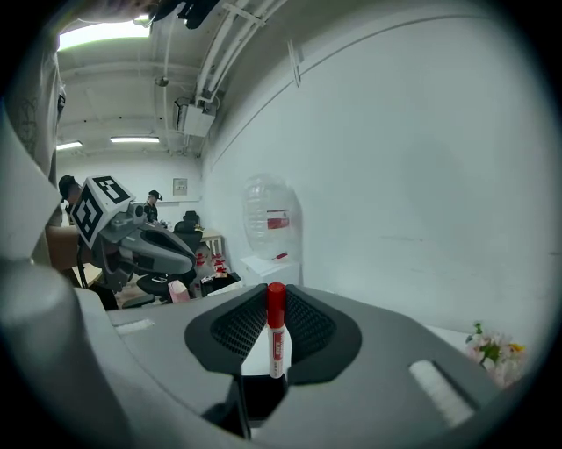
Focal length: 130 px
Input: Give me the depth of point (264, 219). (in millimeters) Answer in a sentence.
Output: In camera coordinates, point (264, 219) has a depth of 706 millimeters.
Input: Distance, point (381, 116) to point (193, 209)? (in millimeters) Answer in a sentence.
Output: A straight line from point (381, 116) to point (193, 209) would be 4610 millimeters long.
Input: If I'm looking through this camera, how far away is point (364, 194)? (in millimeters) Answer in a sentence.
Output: Point (364, 194) lies at roughly 494 millimeters from the camera.
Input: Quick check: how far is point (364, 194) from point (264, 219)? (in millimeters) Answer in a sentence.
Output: The distance from point (364, 194) to point (264, 219) is 495 millimeters.
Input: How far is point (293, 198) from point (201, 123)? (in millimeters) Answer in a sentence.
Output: The distance of point (293, 198) from point (201, 123) is about 2497 millimeters.
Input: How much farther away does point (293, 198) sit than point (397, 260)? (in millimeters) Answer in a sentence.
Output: The distance from the camera to point (293, 198) exceeds that to point (397, 260) by 397 millimeters.
